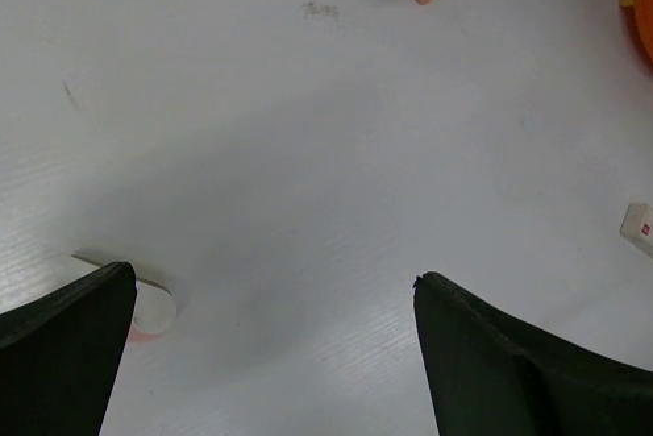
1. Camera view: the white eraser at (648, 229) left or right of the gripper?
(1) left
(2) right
(2) right
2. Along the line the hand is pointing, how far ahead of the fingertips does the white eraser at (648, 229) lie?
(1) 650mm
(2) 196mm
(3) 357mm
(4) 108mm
(2) 196mm
